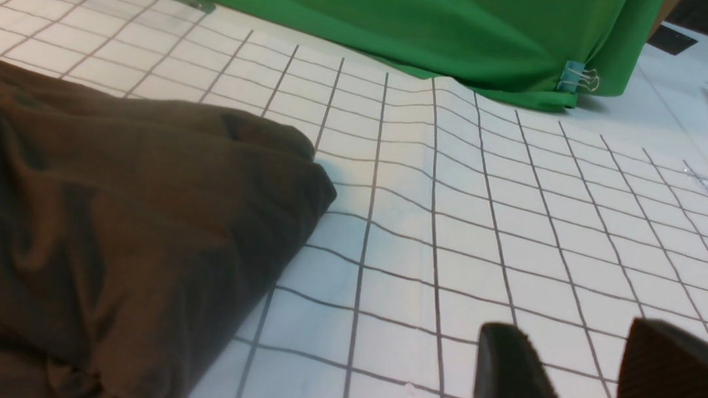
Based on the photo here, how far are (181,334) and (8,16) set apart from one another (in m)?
0.412

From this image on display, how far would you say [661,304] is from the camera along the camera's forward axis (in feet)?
1.334

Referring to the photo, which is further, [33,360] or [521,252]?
[521,252]

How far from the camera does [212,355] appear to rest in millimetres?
266

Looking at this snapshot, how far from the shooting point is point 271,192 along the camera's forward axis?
327 millimetres

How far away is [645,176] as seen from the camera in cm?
56.7

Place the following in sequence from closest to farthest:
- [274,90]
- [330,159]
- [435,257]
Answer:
[435,257]
[330,159]
[274,90]

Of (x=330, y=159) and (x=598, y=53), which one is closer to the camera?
(x=330, y=159)

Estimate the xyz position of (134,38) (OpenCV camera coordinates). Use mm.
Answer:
(-195, -143, 536)

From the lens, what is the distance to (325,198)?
36.5 cm

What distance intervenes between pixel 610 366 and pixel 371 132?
0.258 metres

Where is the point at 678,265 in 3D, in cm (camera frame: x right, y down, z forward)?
(24.7, 5.1, 45.3)

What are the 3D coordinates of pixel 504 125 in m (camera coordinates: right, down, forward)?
(0.147, -0.072, 0.585)

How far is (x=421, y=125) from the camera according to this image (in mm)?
520

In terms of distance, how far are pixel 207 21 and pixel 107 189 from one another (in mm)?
376

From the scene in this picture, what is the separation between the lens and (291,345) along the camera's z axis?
0.970 feet

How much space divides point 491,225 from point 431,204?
46 millimetres

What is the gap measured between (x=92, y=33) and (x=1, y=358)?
36.3cm

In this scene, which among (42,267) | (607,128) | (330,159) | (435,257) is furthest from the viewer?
(607,128)

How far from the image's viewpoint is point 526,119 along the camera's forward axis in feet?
2.008

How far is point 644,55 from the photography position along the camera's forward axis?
91.7 centimetres

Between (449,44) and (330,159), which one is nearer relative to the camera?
(330,159)

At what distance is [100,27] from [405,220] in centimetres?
33.6
